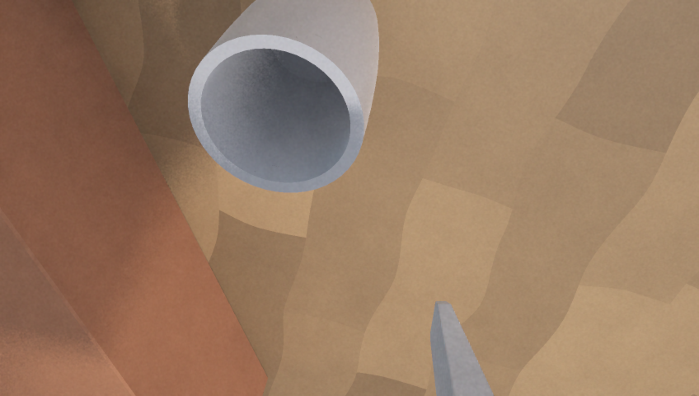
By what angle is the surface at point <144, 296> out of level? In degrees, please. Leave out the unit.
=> 90
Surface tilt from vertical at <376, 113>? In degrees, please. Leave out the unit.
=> 90
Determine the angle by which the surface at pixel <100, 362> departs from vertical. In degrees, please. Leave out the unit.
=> 89
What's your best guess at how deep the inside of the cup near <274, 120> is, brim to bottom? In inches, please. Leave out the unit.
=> 2
